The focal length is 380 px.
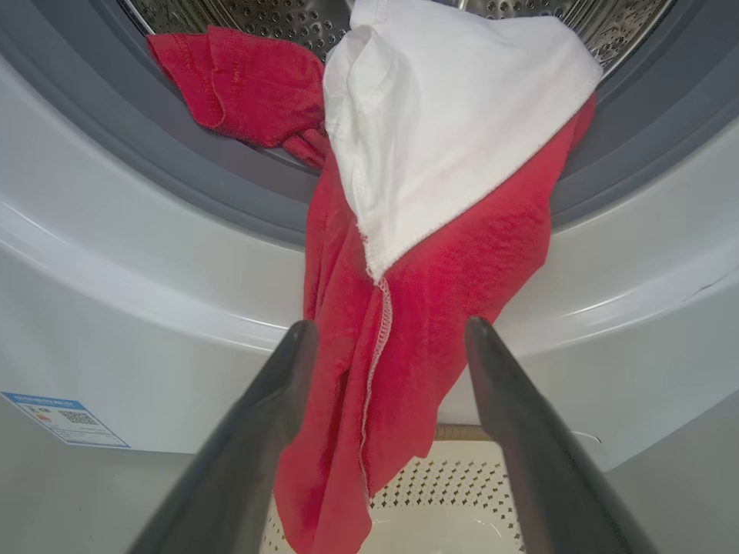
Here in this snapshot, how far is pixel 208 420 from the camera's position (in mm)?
323

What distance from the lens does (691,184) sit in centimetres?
16.5

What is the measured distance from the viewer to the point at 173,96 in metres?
0.22

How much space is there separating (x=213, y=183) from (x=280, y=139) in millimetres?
49

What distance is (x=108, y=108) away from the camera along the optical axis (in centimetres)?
18.8

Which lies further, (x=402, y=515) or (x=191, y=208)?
(x=402, y=515)

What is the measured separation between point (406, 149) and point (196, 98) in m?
0.14

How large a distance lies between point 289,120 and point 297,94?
0.051ft

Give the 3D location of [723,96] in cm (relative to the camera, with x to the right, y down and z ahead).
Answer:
(14.1, -7.3, 13.8)

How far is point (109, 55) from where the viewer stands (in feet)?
0.62

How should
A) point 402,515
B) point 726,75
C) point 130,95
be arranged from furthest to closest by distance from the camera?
point 402,515 > point 130,95 > point 726,75

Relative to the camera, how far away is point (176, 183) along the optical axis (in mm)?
208

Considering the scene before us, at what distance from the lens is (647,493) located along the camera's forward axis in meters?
0.34

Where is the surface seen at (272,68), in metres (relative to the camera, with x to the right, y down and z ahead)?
(-0.055, -0.120, 0.221)

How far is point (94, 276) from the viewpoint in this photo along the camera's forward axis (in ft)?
0.73

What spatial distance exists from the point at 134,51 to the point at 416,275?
0.635ft

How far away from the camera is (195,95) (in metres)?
0.22

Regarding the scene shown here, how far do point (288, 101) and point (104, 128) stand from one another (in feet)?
0.31

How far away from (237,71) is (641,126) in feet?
0.69

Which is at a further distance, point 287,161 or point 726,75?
point 287,161

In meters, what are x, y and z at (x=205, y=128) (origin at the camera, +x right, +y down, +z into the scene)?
(-0.093, -0.085, 0.221)

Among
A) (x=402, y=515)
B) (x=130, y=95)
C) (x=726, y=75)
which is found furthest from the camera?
(x=402, y=515)

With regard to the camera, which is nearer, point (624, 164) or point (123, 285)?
point (624, 164)
